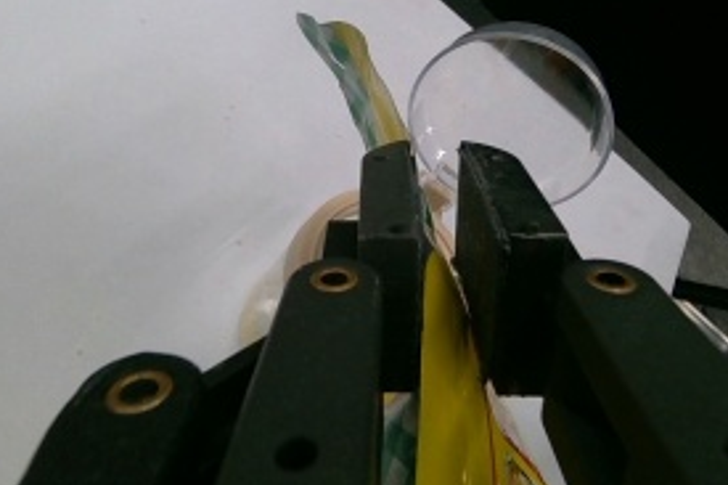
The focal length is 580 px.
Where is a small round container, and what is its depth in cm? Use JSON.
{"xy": [509, 94], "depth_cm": 22.2}
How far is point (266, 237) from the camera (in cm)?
32.0
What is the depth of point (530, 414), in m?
0.341
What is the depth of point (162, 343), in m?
0.272
